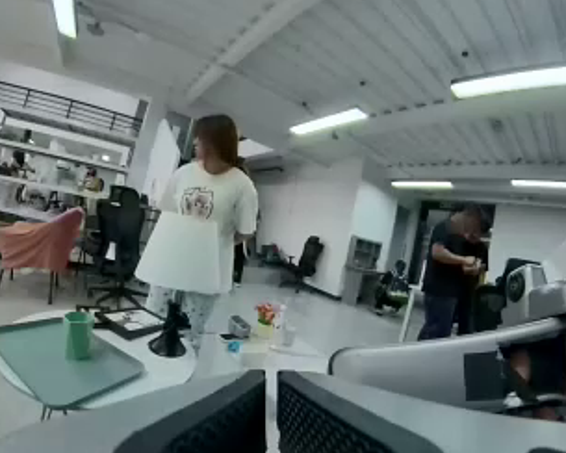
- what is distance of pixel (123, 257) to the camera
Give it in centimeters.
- around 222.8 centimeters
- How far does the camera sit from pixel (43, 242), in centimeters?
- around 189.2 centimeters
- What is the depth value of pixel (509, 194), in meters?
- around 4.455 meters
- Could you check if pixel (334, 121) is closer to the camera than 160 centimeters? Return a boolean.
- false
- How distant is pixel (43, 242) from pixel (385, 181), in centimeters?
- around 542.3 centimeters
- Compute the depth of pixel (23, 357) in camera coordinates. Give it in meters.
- around 0.412 meters
